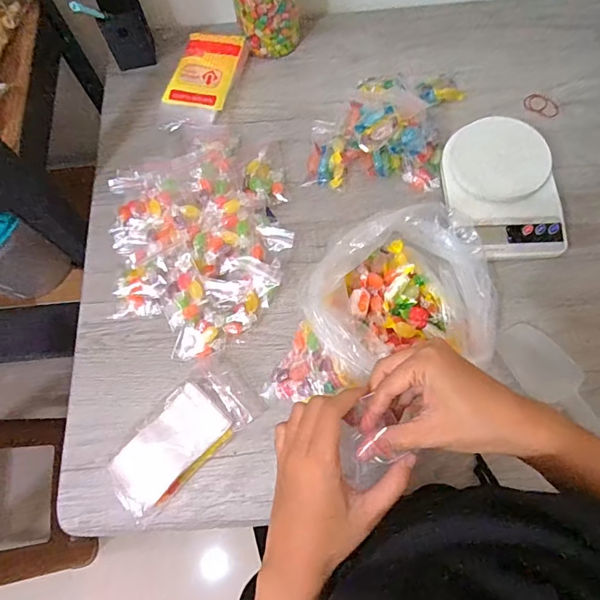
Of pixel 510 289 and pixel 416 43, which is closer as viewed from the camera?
pixel 510 289

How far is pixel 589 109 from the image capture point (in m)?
0.60

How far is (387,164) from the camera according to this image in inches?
21.98

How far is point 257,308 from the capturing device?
50.2 centimetres

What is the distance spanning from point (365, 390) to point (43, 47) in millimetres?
595

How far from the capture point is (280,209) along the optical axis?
0.55m

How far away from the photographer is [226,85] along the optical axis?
60.2cm

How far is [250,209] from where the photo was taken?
1.700 ft

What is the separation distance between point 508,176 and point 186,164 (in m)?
0.39

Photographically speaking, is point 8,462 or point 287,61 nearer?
point 287,61

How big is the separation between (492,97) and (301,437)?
545mm

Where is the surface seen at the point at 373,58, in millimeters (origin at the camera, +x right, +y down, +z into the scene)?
(108, -354, 639)

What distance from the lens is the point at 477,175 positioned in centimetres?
53.0

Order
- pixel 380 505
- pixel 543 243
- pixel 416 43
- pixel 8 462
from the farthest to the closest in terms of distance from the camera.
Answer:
pixel 8 462 → pixel 416 43 → pixel 543 243 → pixel 380 505

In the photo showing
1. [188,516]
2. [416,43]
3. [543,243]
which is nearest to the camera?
[188,516]

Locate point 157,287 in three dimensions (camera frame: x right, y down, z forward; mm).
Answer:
(-157, -14, 482)

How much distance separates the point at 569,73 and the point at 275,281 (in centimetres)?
51.6

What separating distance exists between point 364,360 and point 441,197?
11.26 inches

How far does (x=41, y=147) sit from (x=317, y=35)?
418 mm

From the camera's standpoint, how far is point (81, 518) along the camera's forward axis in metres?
0.45

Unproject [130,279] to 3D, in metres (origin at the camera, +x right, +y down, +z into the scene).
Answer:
(-0.192, -0.023, 0.494)

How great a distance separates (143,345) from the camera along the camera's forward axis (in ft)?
1.64
